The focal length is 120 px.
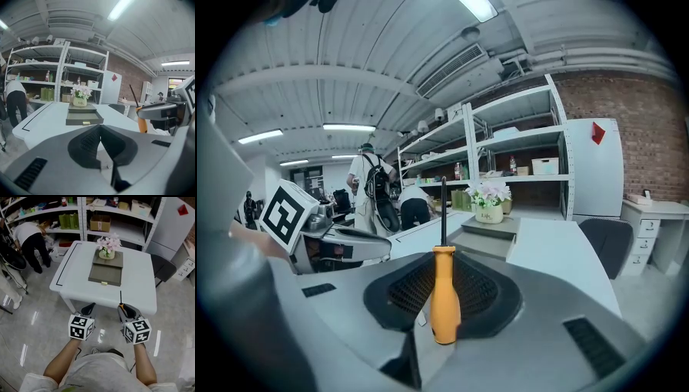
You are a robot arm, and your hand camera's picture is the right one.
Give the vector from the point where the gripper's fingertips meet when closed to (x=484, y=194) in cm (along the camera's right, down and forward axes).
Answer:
(16.7, -5.6, 33.1)

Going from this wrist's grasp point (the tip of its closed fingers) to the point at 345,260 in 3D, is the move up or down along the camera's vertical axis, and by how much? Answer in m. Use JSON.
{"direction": "down", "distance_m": 0.036}

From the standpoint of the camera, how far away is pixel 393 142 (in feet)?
13.49

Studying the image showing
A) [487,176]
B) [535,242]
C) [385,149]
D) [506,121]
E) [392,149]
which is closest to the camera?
[535,242]

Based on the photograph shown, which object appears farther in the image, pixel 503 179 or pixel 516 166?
pixel 516 166

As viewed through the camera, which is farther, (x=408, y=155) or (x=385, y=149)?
(x=385, y=149)

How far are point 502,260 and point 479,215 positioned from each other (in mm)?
261

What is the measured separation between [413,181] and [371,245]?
94.02 inches

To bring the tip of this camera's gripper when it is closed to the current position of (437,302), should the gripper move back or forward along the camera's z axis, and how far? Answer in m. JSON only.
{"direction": "back", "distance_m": 0.021}

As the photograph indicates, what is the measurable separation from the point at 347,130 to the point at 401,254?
4.14 m

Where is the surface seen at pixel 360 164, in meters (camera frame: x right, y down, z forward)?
(-1.013, -0.373, 1.216)

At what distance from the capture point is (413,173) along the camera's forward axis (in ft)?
9.69

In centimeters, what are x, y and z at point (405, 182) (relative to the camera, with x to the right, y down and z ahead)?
(-84.0, -28.8, 249.7)

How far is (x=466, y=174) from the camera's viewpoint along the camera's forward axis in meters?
1.71

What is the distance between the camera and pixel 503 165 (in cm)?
164.4

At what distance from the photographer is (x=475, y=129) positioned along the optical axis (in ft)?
5.78

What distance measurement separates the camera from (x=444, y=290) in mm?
95

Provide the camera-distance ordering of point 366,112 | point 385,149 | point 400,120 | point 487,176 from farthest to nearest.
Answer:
1. point 385,149
2. point 400,120
3. point 366,112
4. point 487,176

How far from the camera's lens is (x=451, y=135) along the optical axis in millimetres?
1954

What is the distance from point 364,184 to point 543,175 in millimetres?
1905

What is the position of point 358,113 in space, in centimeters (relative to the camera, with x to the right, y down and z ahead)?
(-198.5, -192.6, 202.4)

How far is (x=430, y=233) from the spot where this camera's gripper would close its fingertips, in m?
0.48

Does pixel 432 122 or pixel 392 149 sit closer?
pixel 432 122

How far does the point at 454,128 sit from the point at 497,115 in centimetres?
64.2

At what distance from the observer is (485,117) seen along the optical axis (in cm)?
132.2

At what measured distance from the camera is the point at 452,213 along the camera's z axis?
89.6cm

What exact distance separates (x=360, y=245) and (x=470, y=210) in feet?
4.80
